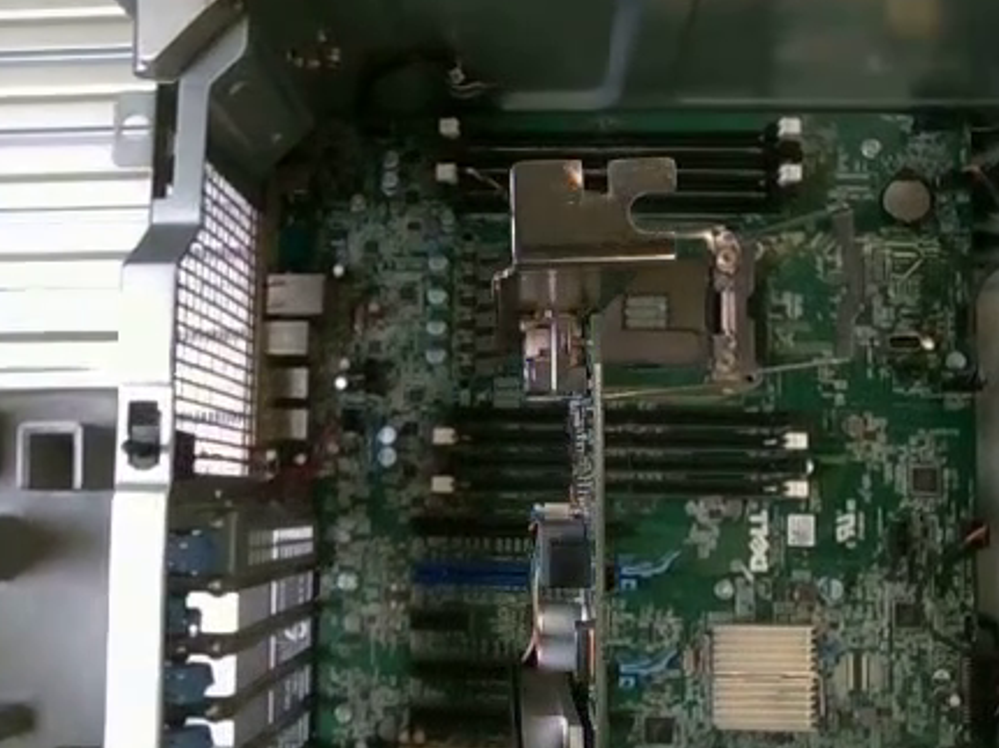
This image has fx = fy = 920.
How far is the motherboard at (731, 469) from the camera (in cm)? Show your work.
Real size ≈ 29.0 cm
Edge pixels: (310, 490), (972, 457)
Size in pixels = √((972 − 310)² + (490 − 457)²) = 663 px
Distance = focal length × real size ÷ size in pixels = 920 × 29.0 ÷ 663 = 40.2 cm
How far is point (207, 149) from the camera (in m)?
0.282
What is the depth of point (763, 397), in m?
0.399
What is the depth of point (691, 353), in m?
0.399
